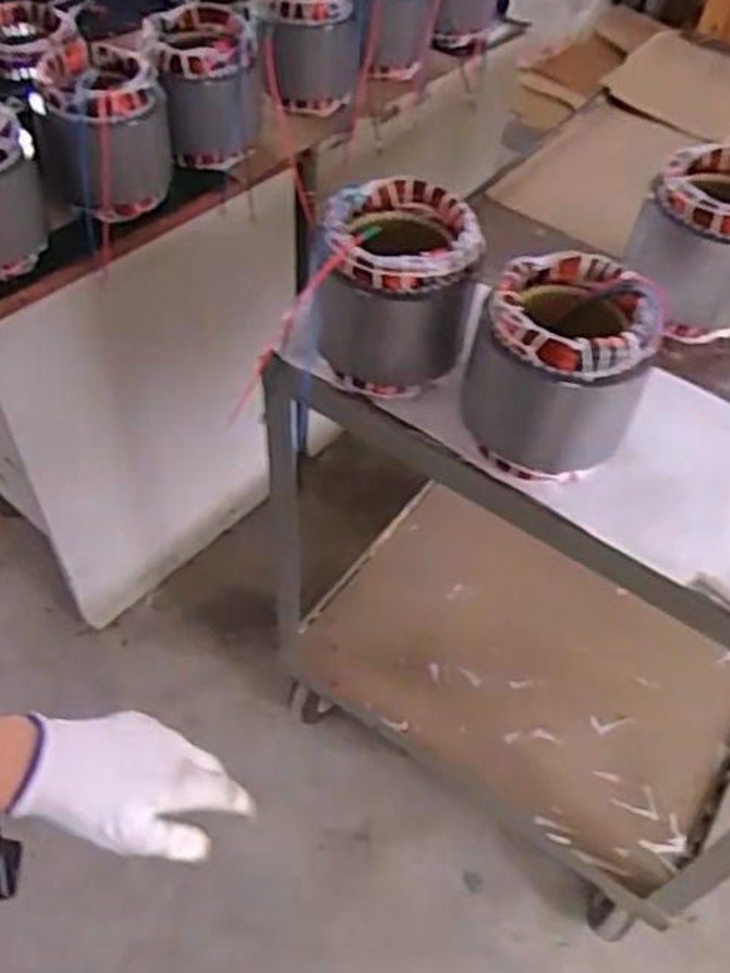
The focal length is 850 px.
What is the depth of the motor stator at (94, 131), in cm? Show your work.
Edge pixels: (111, 43), (111, 224)
True size ~ 22.7 cm
Size in pixels = 224 - 43 = 181 px
Depth = focal length * true size / size in pixels = 850 * 22.7 / 181 = 106.6 cm
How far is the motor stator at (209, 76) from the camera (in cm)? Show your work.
Edge pixels: (184, 3), (228, 170)
True size ~ 23.1 cm
Size in pixels = sqrt((228 - 184)**2 + (170 - 3)**2) = 173 px
Depth = focal length * true size / size in pixels = 850 * 23.1 / 173 = 113.5 cm
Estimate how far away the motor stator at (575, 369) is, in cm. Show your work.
Edge pixels: (558, 252), (558, 478)
True size ~ 20.4 cm
Size in pixels = 478 - 252 = 226 px
Depth = focal length * true size / size in pixels = 850 * 20.4 / 226 = 76.7 cm
